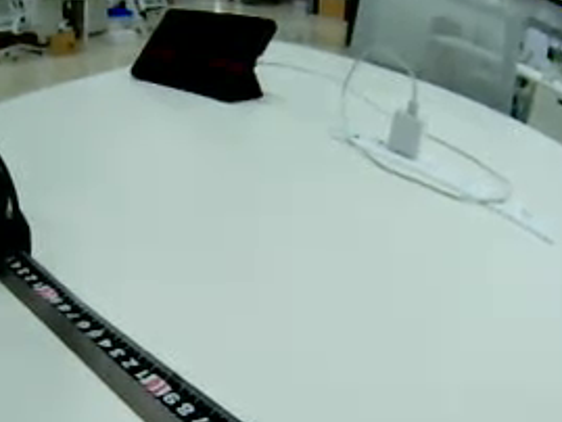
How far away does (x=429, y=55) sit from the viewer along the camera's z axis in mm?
1069

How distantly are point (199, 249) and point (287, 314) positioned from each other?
0.077m

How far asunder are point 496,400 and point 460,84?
3.260 ft

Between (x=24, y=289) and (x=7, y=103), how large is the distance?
383 millimetres

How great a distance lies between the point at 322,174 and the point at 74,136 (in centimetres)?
25.1

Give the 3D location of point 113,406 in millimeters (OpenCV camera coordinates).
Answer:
(-75, 91, 181)

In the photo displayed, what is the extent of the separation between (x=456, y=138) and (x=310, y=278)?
42.4 cm

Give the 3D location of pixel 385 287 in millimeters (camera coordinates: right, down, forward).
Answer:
(73, 49, 296)

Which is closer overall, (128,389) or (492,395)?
(128,389)

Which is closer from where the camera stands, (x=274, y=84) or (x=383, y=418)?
(x=383, y=418)

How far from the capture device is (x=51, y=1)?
349.2cm

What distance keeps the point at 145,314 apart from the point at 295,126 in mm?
334

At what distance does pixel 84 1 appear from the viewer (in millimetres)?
3642

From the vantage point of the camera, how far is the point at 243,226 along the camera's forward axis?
32.3 cm

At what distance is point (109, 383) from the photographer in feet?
0.624

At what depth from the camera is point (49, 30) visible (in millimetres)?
3573

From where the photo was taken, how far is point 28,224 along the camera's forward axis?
26.0 centimetres

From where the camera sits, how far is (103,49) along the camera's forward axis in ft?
11.968

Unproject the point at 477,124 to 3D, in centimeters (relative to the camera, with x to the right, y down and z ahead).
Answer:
(34.8, -15.5, 70.6)

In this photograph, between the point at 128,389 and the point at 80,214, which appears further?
the point at 80,214

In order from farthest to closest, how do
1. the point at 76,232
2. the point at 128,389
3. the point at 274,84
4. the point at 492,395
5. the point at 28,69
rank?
the point at 28,69
the point at 274,84
the point at 76,232
the point at 492,395
the point at 128,389

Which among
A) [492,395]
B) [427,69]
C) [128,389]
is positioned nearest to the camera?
[128,389]

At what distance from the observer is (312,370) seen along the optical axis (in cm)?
22.5
